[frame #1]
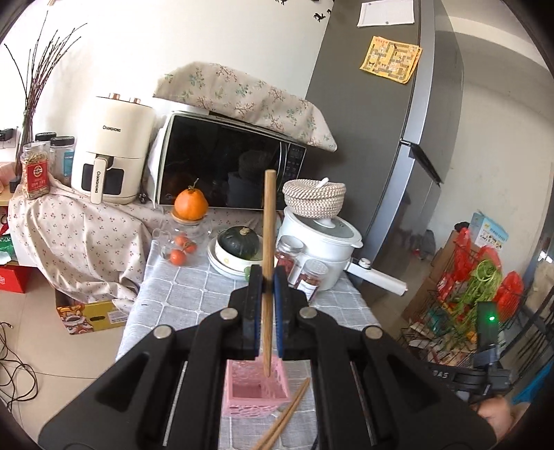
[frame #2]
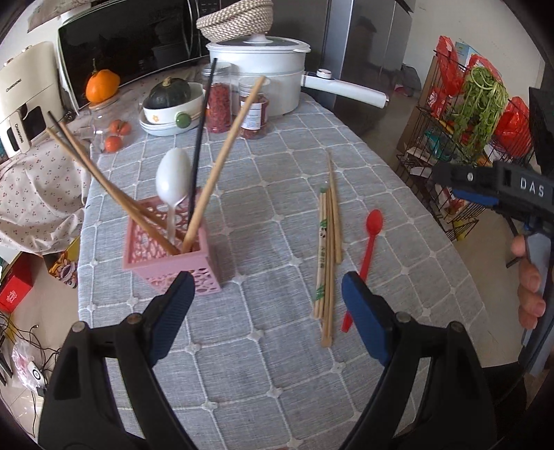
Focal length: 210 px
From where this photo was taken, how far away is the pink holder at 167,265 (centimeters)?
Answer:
Around 15.6 centimeters
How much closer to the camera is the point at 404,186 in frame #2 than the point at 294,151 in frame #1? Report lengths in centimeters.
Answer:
31.2 centimeters
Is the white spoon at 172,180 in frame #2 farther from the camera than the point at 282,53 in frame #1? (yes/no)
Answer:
No
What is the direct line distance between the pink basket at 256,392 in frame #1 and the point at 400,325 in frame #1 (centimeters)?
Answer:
Around 110.0 centimeters
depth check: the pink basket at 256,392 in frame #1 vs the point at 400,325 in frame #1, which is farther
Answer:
The point at 400,325 in frame #1
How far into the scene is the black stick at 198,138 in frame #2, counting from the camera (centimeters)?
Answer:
Around 17.1 centimeters
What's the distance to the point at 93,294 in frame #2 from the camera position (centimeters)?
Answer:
Around 20.2 centimeters
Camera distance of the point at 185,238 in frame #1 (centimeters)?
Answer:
Around 56.5 centimeters
